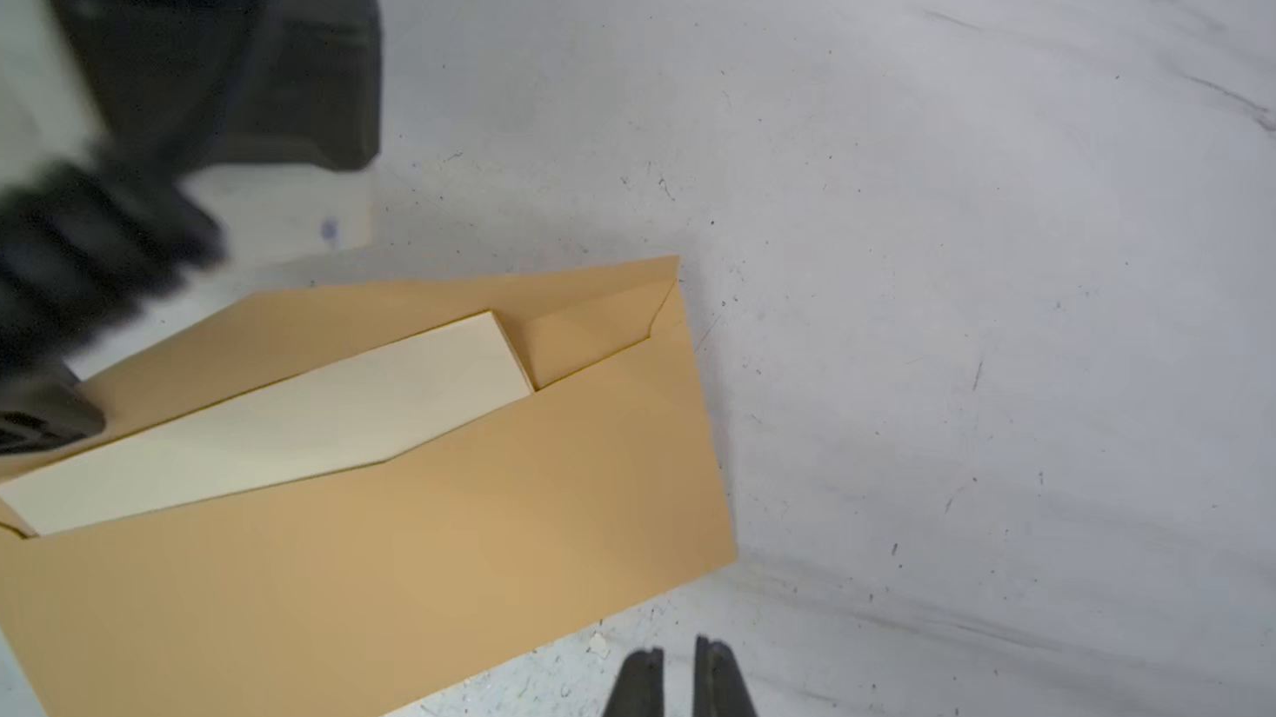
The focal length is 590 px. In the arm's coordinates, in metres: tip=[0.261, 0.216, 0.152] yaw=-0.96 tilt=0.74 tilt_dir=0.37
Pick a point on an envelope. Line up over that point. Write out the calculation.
Envelope: pixel (216, 632)
Where the gripper would land: (611, 582)
Gap right in the image ≈ -0.130 m
Gap up in the image ≈ -0.013 m
Image right, in the arm's axes = (cos(yaw), sin(yaw)) = (cos(-0.96), sin(-0.96)) = (0.574, -0.819)
Image up, in the arm's axes = (-sin(yaw), cos(yaw)) = (0.819, 0.574)
Move = gap right × image right + gap up × image up = -0.130 × (0.574, -0.819) + (-0.013) × (0.819, 0.574) = (-0.085, 0.099) m
New position = tip + move = (0.261, 0.216) + (-0.085, 0.099) = (0.176, 0.315) m
Distance to move = √((-0.085)² + 0.099²) = 0.130 m
Lined up before the move (within 0.02 m)? 0.130 ≥ 0.02, so no
